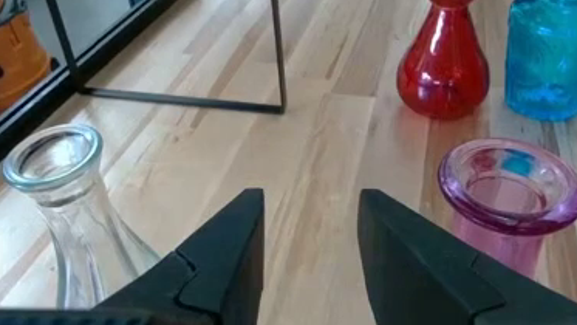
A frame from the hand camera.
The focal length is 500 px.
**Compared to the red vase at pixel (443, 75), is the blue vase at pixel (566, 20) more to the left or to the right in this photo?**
Right.

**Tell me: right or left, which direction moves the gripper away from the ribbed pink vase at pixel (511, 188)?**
Left.

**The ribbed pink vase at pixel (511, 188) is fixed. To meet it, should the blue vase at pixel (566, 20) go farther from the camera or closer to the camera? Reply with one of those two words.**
Closer.

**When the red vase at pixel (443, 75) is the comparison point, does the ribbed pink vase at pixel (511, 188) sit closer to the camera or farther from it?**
Closer.

